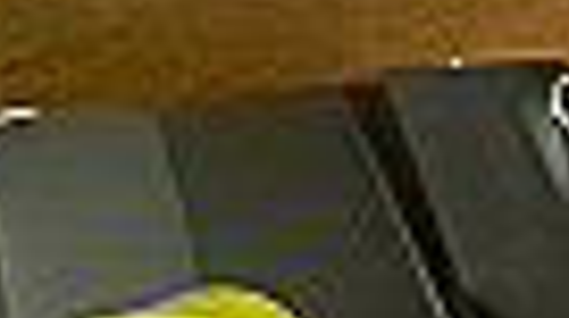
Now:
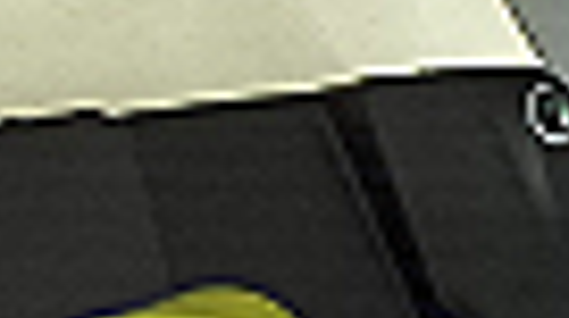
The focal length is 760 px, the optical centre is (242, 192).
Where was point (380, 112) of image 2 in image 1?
[405, 106]
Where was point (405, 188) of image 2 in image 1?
[431, 180]
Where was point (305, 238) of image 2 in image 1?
[331, 230]
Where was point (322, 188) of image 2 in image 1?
[347, 181]
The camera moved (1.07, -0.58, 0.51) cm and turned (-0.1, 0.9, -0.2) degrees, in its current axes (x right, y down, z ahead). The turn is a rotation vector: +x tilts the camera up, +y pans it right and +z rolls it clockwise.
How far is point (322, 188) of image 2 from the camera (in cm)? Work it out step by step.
Match in image 1: (347, 181)
Lens distortion: small
Without the rotation = (347, 181) rotated by (0.1, -0.9, 0.2) degrees = (335, 180)
Parallax in x = 335 − 322 = 13 px
Pixels from centre = 335 − 242 = 93 px
Depth = (focal length × move right − pixels from centre × move ahead) / parallax = (760 × 1.07 − 93 × 0.51) / 13 = (813.2 − 47.43) / 13 = 765.77 / 13 = 58.9 cm
